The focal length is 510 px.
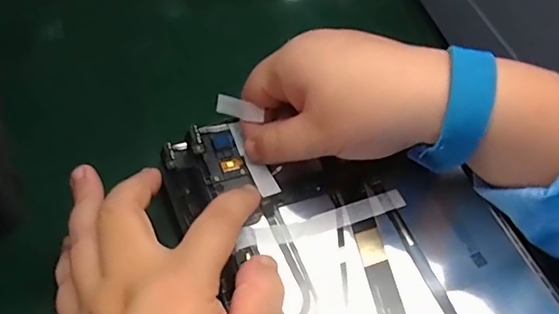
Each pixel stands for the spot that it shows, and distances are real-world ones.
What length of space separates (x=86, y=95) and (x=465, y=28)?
284 mm

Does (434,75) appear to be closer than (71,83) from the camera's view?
Yes

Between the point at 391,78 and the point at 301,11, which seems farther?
the point at 301,11

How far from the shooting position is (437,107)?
0.21 m

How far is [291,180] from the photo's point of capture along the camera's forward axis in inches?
10.57

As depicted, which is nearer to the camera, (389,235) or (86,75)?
(389,235)

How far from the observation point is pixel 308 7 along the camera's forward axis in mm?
427

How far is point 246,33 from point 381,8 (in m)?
0.12

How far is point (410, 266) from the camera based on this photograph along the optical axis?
0.816 feet

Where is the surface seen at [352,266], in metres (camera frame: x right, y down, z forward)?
(0.035, 0.053, 0.247)

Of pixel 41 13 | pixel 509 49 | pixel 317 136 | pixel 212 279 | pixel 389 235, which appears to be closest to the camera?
pixel 212 279

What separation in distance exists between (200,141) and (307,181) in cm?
6.2

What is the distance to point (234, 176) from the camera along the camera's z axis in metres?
0.27

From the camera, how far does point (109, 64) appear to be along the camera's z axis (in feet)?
1.24

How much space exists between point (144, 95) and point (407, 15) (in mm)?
227

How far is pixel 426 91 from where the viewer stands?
21.3 centimetres

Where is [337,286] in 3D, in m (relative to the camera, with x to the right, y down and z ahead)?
(0.027, 0.061, 0.239)

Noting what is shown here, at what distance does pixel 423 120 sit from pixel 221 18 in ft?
0.82

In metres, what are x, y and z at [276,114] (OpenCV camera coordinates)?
(-0.002, -0.022, 0.267)

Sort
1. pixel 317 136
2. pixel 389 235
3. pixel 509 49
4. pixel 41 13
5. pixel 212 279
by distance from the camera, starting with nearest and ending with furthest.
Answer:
pixel 212 279 < pixel 317 136 < pixel 389 235 < pixel 509 49 < pixel 41 13

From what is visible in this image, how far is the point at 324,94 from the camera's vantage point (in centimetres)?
22.4

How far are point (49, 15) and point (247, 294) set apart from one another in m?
0.29

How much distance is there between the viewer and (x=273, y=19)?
16.48 inches
